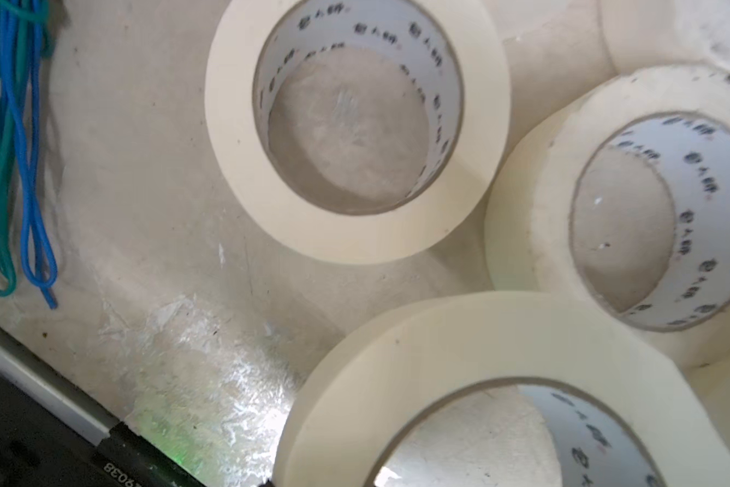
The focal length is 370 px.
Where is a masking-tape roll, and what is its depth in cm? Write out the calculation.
Position in the image: (420, 21)
Endpoints: (206, 120), (508, 120)
Size in pixels = 508 − 206 = 302 px
Real size ≈ 11.4 cm
Depth = focal length × real size ÷ size in pixels = 370 × 11.4 ÷ 302 = 14.0 cm
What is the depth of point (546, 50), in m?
0.173
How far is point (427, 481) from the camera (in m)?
0.184
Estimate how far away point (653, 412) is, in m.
0.085
